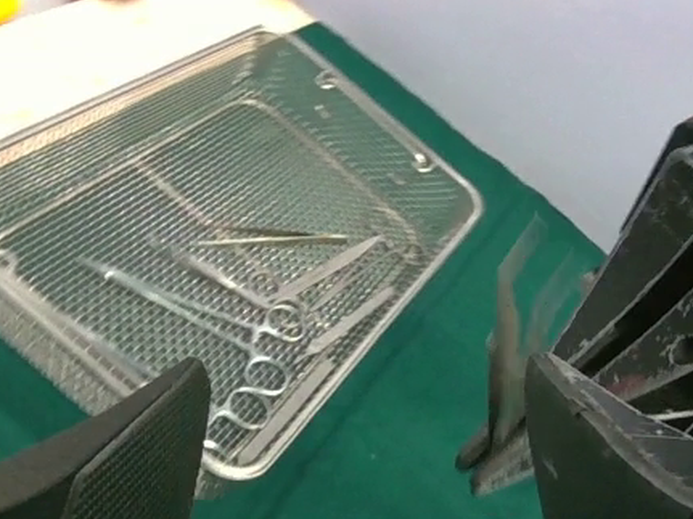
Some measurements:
the point at [407, 389] z distance from camera ... 52.5 cm
sensor-to-point at [304, 182] distance ... 61.1 cm
which farther the point at [451, 445] vs the point at [524, 469] ... the point at [451, 445]
estimated depth of the point at [553, 92] ... 75.2 cm
true distance the point at [467, 113] to the point at [304, 182] ... 28.7 cm
est. distance the point at [106, 220] to the point at [407, 389] ... 25.2 cm
